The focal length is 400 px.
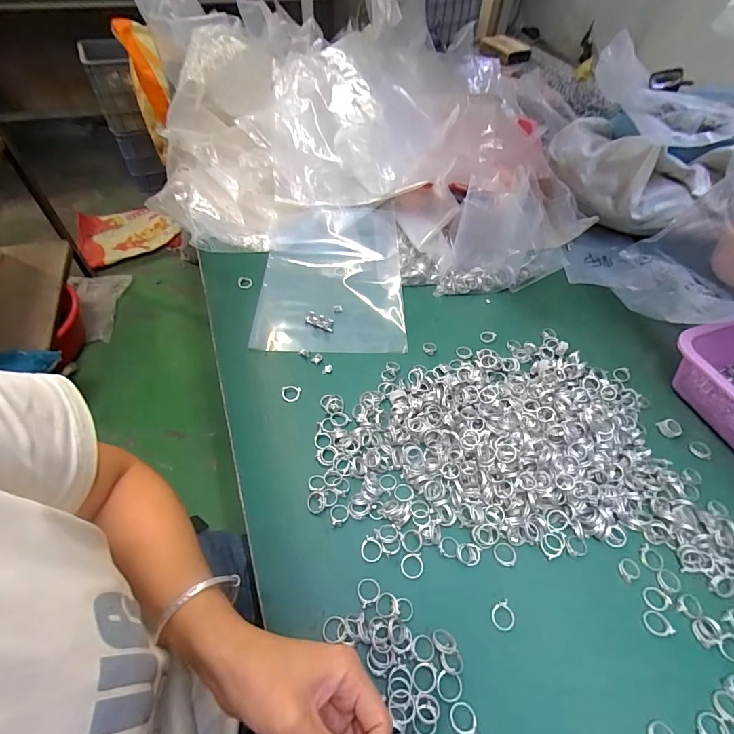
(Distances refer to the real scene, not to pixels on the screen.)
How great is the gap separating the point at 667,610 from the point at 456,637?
0.20 m

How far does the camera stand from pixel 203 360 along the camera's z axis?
1.43 meters

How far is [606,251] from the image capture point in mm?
740

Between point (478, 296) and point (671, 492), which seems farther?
point (478, 296)

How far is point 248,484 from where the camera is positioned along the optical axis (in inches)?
17.31

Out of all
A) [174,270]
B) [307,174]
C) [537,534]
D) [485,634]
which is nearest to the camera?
[485,634]

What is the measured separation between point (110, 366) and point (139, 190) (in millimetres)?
1407

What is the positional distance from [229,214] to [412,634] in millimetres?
703

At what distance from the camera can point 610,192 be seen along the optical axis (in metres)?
0.74

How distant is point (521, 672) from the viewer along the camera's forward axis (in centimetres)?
34.6

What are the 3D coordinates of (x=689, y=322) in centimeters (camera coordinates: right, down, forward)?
(41.4, -5.7, 51.9)

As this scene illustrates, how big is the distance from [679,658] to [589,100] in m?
1.26

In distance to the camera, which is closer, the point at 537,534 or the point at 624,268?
the point at 537,534

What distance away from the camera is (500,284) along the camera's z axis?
0.67 meters

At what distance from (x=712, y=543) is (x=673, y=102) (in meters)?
0.75

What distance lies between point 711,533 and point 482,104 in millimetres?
733

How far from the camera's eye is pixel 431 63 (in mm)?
870

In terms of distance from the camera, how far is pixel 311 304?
2.053 feet

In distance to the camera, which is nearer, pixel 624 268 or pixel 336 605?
pixel 336 605

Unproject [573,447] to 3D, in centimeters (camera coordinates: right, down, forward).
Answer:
(22.7, 8.8, 44.4)

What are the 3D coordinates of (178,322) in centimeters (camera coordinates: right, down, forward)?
(-74.4, -17.5, 159.1)

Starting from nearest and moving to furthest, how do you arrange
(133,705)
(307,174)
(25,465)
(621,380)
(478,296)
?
(133,705)
(25,465)
(621,380)
(478,296)
(307,174)

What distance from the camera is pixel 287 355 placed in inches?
22.16
